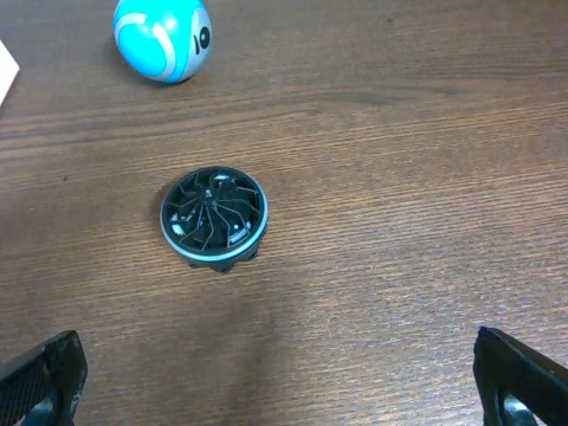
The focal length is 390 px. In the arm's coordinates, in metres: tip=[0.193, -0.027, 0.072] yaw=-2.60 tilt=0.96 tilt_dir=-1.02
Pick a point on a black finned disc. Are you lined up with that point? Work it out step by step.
Black finned disc: at (213, 219)
Where the gripper would land if lowered vertically: (272, 389)
Error right in the image ≈ -0.028 m
Error up in the image ≈ 0.072 m
Image right, in the arm's axes = (cos(yaw), sin(yaw)) = (cos(-2.60), sin(-2.60)) = (-0.857, -0.516)
Image up, in the arm's axes = (-sin(yaw), cos(yaw)) = (0.516, -0.857)
Move = error right × image right + error up × image up = -0.028 × (-0.857, -0.516) + 0.072 × (0.516, -0.857) = (0.061, -0.047) m
Goal = tip + move = (0.193, -0.027) + (0.061, -0.047) = (0.254, -0.074) m
Length of the move = √(0.061² + (-0.047)²) = 0.077 m
Lined up (within 0.02 m)? 0.077 ≥ 0.02, so no
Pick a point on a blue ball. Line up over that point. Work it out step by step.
Blue ball: at (162, 27)
Where the gripper would land if lowered vertically: (272, 389)
Error right in the image ≈ -0.062 m
Error up in the image ≈ 0.183 m
Image right, in the arm's axes = (cos(yaw), sin(yaw)) = (cos(-2.60), sin(-2.60)) = (-0.857, -0.516)
Image up, in the arm's axes = (-sin(yaw), cos(yaw)) = (0.516, -0.857)
Move = error right × image right + error up × image up = -0.062 × (-0.857, -0.516) + 0.183 × (0.516, -0.857) = (0.148, -0.125) m
Goal = tip + move = (0.193, -0.027) + (0.148, -0.125) = (0.341, -0.152) m
Length of the move = √(0.148² + (-0.125)²) = 0.194 m
Lined up before moving (within 0.02 m)? 0.194 ≥ 0.02, so no
